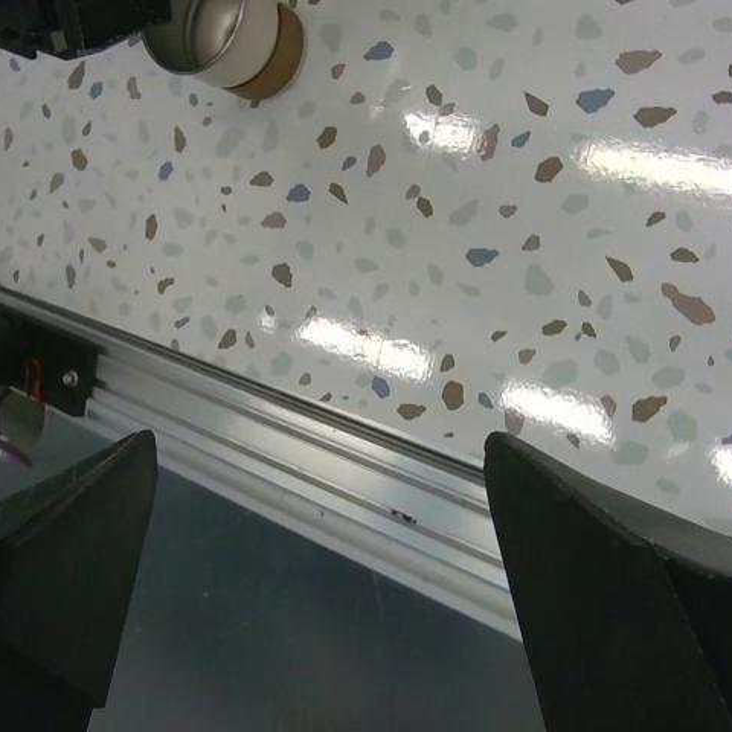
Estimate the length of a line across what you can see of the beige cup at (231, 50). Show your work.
Physical span ≈ 9.8 cm
Opposite edges: (148, 50), (302, 50)
Apparent span = 302 − 148 = 154 px
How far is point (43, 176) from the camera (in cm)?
52.7
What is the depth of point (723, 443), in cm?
32.0
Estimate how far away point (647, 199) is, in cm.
32.2
